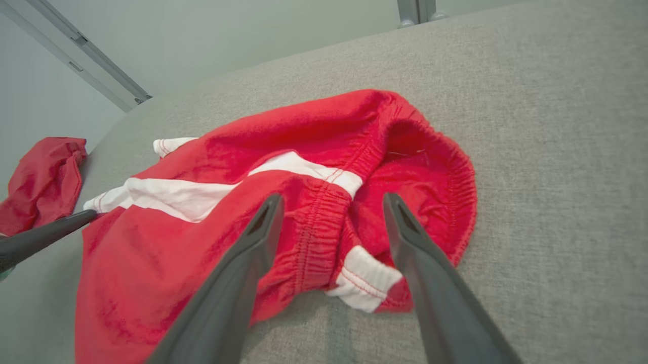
From where this photo was taken, how far away is the point at (328, 340)? I need it in centimeters. Tell me briefly.
I'd estimate 13.0 cm.
Is the point at (136, 18) or is the point at (373, 145) the farther one from the camera? Tell me briefly.
The point at (136, 18) is deeper.
which is deeper the point at (250, 277) or the point at (195, 32)
Tell me briefly.
The point at (195, 32) is further away.
